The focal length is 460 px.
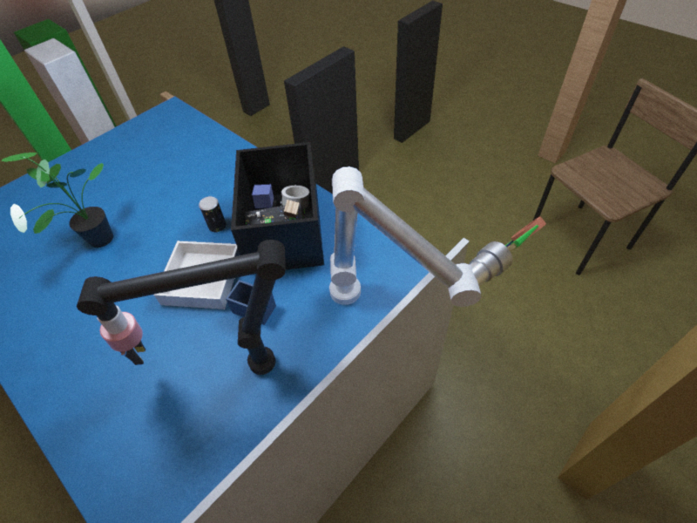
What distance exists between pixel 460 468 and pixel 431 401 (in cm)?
30.8

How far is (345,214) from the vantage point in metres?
1.146

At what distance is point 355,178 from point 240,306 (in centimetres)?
54.8

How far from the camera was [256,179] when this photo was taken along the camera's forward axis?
168.5 cm

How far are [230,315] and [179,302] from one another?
0.171m

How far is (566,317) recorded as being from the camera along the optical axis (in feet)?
7.783

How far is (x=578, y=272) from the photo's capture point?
8.272 feet

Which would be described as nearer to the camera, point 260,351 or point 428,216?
point 260,351

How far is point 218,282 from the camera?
150.8cm

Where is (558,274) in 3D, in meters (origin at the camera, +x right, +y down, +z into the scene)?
(1.173, 0.070, 2.545)

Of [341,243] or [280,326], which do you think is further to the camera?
[280,326]

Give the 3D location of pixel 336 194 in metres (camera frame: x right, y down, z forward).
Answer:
(-0.028, -0.157, 1.074)

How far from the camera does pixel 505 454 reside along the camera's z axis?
1.972 m

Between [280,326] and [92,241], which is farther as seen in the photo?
[92,241]

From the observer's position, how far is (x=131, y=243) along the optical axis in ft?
5.378

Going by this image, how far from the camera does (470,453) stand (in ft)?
6.501

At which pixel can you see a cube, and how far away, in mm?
(291, 208), 1441 mm

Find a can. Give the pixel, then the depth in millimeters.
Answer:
[213, 213], 1578 millimeters

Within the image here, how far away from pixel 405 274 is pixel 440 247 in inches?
49.65
